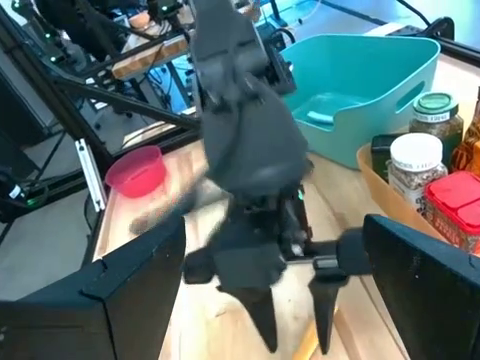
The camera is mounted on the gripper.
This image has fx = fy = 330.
Where should a robot be, left or right of the red box seen at (473, 214), to pull it away from the side edge of the picture it's nearest?
left

To centre the red box seen at (473, 214) in the shot, which way should the camera pan, right or left?
right

If the robot turns its camera a little to the left, does the green-lidded jar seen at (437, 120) move toward the middle of the view?
no

